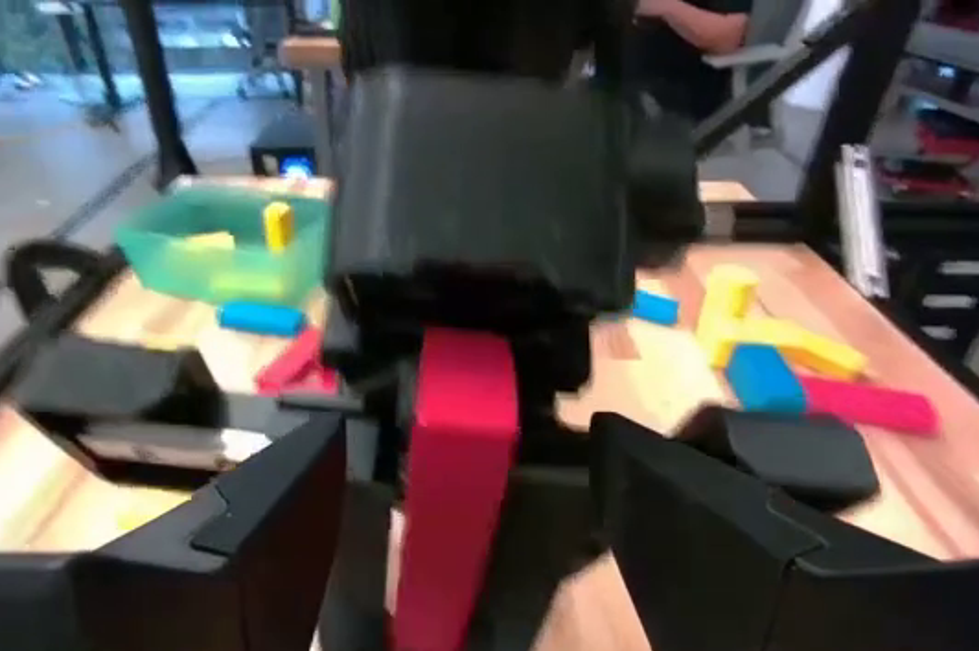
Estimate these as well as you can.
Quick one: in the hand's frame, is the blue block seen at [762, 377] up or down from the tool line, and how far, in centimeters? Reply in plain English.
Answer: It's 11.1 cm down in the gripper's frame.
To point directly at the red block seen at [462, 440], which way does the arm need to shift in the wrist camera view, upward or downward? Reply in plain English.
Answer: Needs to go up.
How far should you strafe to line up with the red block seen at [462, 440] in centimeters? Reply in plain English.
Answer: Close to 0.4 cm to the left.
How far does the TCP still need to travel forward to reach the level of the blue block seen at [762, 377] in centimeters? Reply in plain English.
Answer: Looks like 28.0 cm.
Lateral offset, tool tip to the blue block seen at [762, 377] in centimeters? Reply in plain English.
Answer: Probably 22.7 cm to the right.
